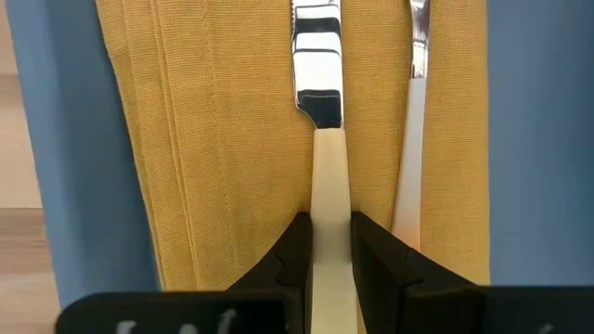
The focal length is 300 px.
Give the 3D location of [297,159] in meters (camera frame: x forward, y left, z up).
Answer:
(0.103, 0.001, 0.004)

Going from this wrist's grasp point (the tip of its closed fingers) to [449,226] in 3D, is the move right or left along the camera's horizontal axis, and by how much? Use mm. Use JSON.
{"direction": "right", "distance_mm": 45}

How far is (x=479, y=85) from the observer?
10.2cm

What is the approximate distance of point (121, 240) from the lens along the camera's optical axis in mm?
104

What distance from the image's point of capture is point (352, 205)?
104 mm

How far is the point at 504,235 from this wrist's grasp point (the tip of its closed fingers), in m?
0.071

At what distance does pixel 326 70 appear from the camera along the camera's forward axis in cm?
9.6

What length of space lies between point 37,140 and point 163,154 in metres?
0.038

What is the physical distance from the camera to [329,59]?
0.095 m

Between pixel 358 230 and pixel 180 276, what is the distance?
6.4 centimetres

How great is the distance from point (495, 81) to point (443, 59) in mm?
23

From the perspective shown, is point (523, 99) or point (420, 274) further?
point (523, 99)

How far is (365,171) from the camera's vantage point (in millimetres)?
104

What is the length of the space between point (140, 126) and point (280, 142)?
4.6 centimetres

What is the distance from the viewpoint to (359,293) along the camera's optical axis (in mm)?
89

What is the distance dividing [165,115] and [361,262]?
0.076 m

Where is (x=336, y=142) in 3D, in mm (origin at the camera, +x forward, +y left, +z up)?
(99, -12, 9)

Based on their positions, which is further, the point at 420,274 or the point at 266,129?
the point at 266,129

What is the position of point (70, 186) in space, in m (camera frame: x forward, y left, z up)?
(0.098, 0.076, -0.006)

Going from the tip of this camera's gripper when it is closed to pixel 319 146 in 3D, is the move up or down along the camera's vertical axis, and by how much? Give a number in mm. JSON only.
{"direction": "up", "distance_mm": 27}

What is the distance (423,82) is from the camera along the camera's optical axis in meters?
0.099

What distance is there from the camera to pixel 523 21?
0.339 feet

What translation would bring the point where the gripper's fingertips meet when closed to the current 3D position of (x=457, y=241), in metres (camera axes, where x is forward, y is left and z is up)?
(0.001, -0.048, -0.007)

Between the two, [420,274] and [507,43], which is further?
[507,43]
